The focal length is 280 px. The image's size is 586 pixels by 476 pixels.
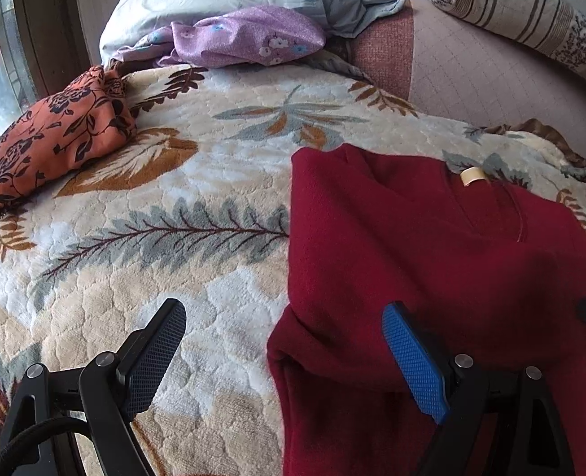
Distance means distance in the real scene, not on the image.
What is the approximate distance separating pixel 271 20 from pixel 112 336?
42.3 centimetres

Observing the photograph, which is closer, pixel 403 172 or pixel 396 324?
pixel 396 324

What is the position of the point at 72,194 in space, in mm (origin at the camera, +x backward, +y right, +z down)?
(-222, -232, -45)

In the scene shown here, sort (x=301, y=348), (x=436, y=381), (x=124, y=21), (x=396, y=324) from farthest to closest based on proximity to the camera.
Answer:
(x=124, y=21) > (x=301, y=348) > (x=396, y=324) > (x=436, y=381)

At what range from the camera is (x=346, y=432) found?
0.11 meters

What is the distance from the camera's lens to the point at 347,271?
0.15 m

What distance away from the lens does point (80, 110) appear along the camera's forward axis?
0.770 ft

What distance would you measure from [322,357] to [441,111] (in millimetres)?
444

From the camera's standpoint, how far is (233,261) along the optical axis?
0.18m

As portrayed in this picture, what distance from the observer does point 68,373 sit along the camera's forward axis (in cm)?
6.0

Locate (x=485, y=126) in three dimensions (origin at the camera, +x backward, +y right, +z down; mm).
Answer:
(-375, 345, -195)

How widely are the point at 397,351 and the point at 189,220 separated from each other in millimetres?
169

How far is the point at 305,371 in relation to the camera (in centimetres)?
12.5

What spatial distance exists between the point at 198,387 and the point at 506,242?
0.23m

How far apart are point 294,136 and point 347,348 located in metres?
0.23

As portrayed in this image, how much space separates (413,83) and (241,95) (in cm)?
27.5

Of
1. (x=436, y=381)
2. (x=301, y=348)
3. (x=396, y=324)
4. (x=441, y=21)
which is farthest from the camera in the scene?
(x=441, y=21)

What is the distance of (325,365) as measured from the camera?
123mm

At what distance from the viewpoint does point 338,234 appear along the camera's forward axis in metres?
0.16

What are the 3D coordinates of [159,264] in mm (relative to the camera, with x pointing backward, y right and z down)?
(-178, -94, 19)

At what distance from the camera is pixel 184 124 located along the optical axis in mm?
293

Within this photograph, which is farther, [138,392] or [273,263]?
[273,263]

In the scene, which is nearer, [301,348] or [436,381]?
[436,381]
